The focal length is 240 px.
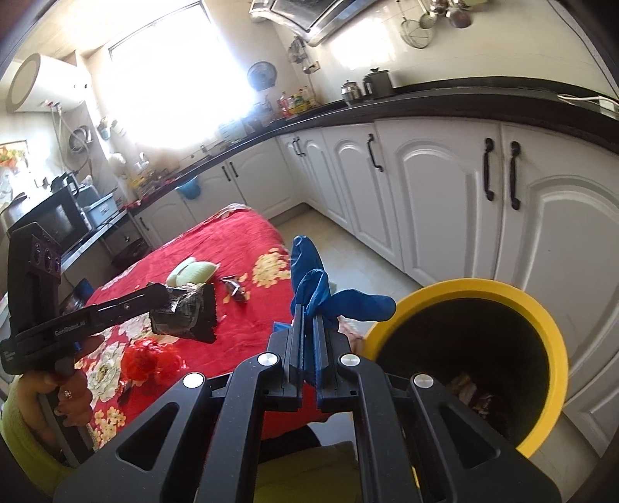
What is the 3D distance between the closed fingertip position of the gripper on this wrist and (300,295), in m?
0.01

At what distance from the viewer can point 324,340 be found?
93 millimetres

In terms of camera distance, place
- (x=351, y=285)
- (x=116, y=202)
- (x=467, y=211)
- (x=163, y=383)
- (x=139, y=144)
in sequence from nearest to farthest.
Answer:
1. (x=163, y=383)
2. (x=467, y=211)
3. (x=351, y=285)
4. (x=116, y=202)
5. (x=139, y=144)

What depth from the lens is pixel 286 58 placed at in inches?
68.69

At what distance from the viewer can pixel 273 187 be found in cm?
178.3

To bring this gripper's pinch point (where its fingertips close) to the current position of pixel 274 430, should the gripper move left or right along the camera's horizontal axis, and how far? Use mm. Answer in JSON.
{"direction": "left", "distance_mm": 37}

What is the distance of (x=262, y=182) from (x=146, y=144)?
129.9 centimetres

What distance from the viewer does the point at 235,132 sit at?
6.436ft

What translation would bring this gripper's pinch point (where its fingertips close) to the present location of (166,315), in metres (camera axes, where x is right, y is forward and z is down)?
(-0.120, 0.040, 0.015)

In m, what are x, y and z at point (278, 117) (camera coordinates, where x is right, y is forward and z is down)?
(-0.269, 1.907, -1.260)

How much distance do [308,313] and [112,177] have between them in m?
2.28

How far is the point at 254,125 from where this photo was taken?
6.354 feet

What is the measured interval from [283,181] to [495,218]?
1.61 metres

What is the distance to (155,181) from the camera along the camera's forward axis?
1683 millimetres

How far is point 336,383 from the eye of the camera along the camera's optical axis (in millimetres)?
71

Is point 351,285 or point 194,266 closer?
point 194,266

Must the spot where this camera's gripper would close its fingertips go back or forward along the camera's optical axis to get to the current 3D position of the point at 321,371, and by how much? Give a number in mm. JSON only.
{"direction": "back", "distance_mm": 55}

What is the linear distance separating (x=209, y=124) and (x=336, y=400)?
7.850 ft

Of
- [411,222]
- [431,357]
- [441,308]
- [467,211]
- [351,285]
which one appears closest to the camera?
[441,308]

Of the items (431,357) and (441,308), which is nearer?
(441,308)

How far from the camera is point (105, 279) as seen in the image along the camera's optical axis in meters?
1.27

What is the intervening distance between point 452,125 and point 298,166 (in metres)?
1.28

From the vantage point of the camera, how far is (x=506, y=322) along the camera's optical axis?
0.23 meters

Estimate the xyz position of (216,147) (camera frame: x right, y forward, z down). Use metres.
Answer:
(-0.809, 1.842, -0.946)

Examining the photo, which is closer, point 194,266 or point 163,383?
point 163,383

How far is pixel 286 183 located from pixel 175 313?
1743mm

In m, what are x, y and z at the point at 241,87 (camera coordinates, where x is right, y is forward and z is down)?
(-0.631, 1.790, -1.596)
